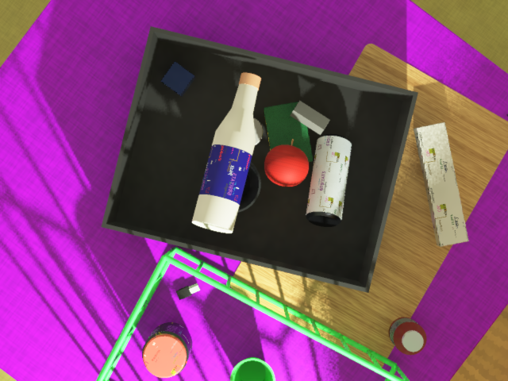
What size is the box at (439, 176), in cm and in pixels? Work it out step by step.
Physical size ≈ 18.4 cm
Edges: (429, 126), (453, 244)
Size in pixels = √((453 − 429)² + (244 − 126)²) = 120 px
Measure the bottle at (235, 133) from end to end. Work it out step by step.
Physical size ≈ 23.6 cm
Edges: (211, 229), (251, 73)
Size in pixels = √((251 − 211)² + (229 − 73)²) = 161 px
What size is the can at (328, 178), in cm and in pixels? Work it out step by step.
Physical size ≈ 14.0 cm
Edges: (322, 226), (335, 134)
Size in pixels = √((335 − 322)² + (226 − 134)²) = 93 px
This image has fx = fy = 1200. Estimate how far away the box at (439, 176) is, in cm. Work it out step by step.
Depth = focal length × physical size ÷ size in pixels = 1200 × 18.4 ÷ 120 = 184.0 cm
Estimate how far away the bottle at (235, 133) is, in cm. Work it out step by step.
Depth = focal length × physical size ÷ size in pixels = 1200 × 23.6 ÷ 161 = 175.9 cm
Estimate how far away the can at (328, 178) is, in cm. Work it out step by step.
Depth = focal length × physical size ÷ size in pixels = 1200 × 14.0 ÷ 93 = 180.6 cm
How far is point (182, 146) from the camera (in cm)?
185.1
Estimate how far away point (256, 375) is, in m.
1.855
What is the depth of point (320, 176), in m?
1.781
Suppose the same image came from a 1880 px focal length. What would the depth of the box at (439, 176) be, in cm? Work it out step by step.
Depth = focal length × physical size ÷ size in pixels = 1880 × 18.4 ÷ 120 = 288.3 cm
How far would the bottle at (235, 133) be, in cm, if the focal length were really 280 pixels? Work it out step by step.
Depth = focal length × physical size ÷ size in pixels = 280 × 23.6 ÷ 161 = 41.0 cm
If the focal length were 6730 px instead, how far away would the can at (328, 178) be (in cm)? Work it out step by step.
Depth = focal length × physical size ÷ size in pixels = 6730 × 14.0 ÷ 93 = 1013.1 cm
